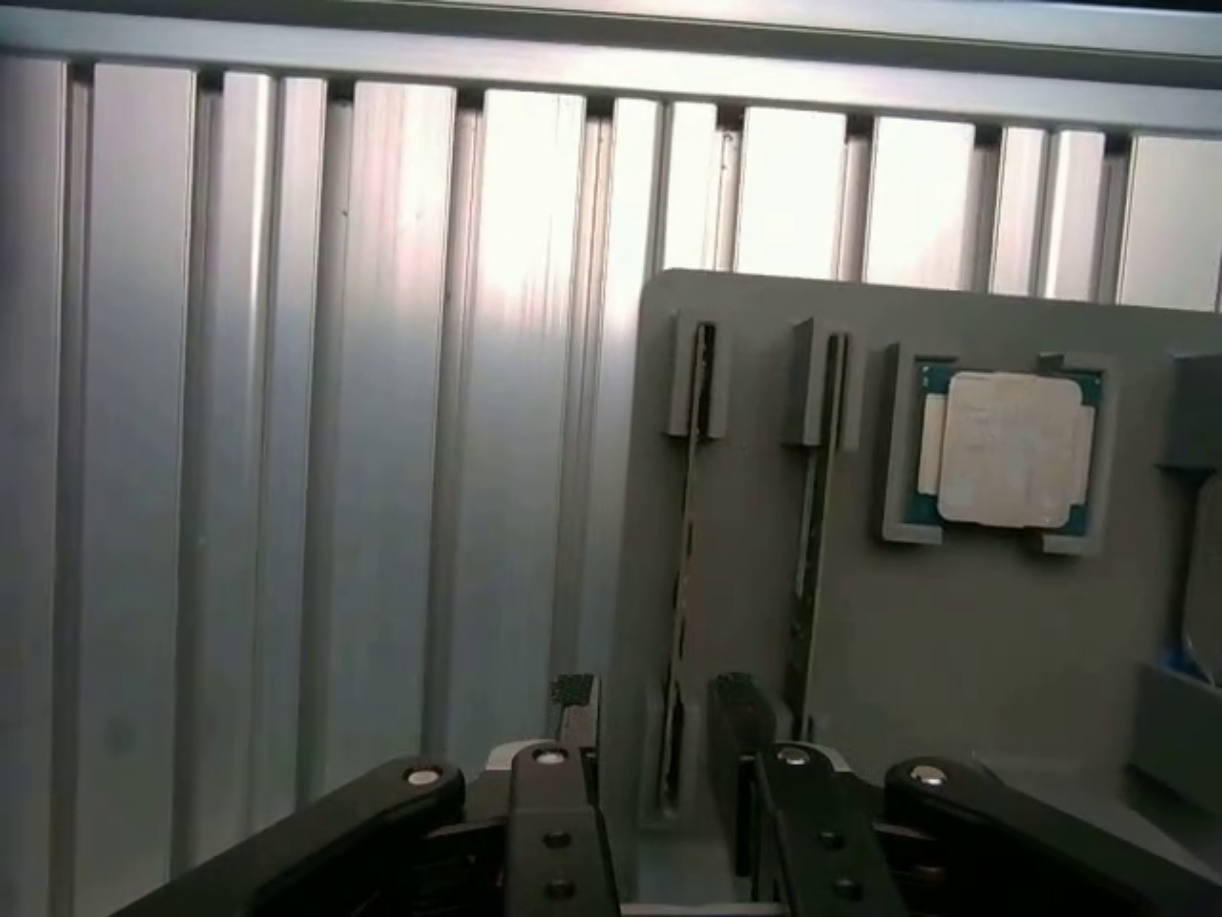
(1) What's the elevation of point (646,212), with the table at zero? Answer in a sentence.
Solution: Its height is 0.0 cm.
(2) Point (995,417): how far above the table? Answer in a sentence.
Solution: Its height is 2.1 cm.
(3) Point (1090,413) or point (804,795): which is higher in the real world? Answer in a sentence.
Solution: Point (804,795) is higher.
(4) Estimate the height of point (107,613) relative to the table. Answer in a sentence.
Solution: Its height is 0.0 cm.
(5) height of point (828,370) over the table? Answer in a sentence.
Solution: It's 2.8 cm up.
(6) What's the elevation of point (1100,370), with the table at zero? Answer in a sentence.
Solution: It's 1.8 cm up.
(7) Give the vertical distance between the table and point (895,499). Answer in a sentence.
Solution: Its height is 1.8 cm.
